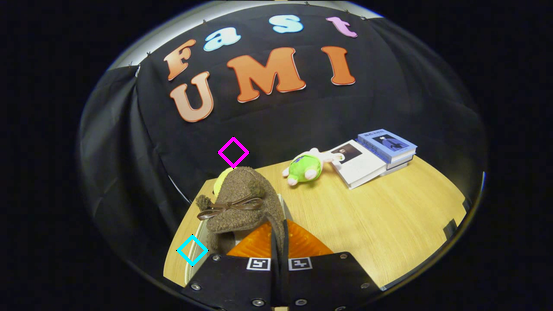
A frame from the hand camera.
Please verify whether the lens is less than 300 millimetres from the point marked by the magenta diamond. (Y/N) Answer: N
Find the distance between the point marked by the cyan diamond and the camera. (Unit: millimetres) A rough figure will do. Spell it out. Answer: one hundred sixty-two millimetres
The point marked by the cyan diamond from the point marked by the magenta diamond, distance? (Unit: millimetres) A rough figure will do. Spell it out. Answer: six hundred eighty-one millimetres
